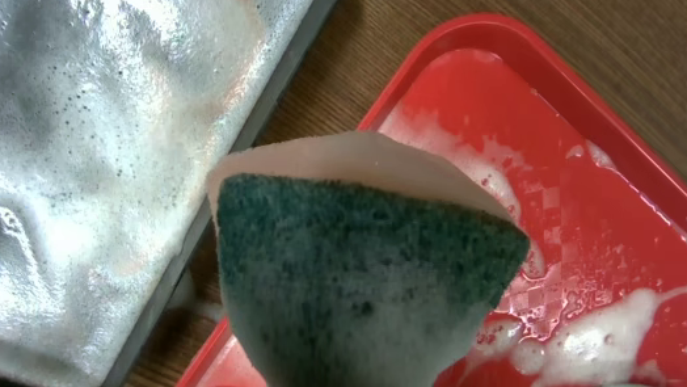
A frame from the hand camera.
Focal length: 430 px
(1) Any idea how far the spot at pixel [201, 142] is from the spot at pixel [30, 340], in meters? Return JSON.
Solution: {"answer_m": 0.130}
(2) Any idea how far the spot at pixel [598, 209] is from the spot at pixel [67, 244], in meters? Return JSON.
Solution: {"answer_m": 0.294}
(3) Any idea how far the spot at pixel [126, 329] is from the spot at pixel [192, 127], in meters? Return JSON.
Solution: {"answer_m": 0.109}
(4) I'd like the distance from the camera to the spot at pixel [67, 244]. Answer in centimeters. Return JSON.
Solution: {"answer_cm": 20.3}
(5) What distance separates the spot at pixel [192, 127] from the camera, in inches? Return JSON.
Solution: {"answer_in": 8.0}
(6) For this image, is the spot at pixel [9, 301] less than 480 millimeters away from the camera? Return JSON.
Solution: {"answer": true}
